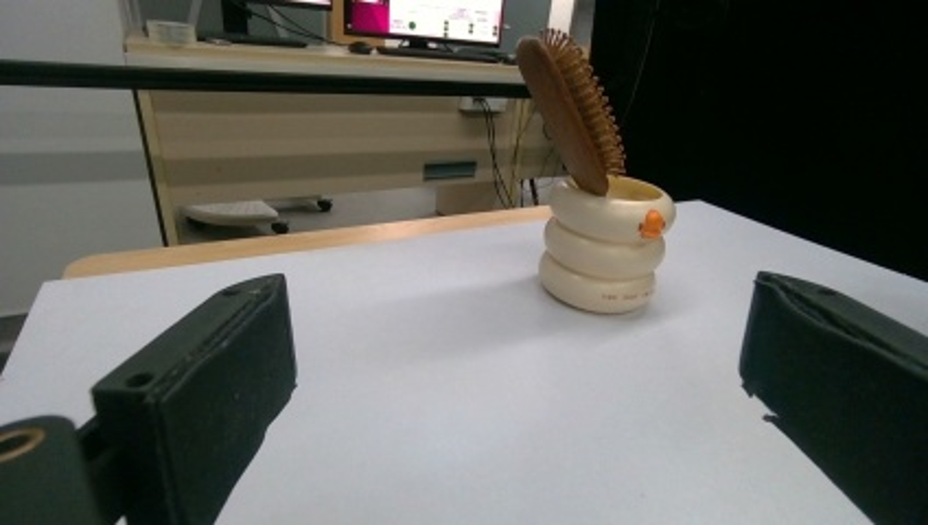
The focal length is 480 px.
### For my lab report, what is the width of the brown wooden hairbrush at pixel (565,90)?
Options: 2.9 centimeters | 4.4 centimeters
4.4 centimeters

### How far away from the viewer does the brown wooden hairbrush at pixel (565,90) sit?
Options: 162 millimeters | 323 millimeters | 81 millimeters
323 millimeters

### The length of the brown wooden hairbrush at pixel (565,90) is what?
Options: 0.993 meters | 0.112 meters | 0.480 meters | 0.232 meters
0.112 meters

